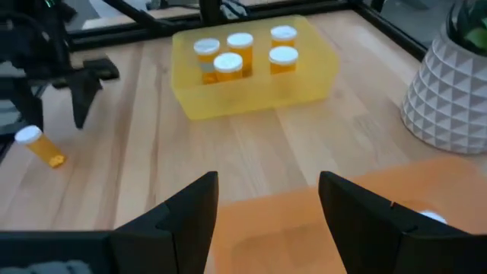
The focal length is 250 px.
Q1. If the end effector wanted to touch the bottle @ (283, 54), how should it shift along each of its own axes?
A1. Right 5 centimetres, up 4 centimetres, forward 31 centimetres

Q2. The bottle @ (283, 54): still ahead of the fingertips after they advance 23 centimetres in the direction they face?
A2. Yes

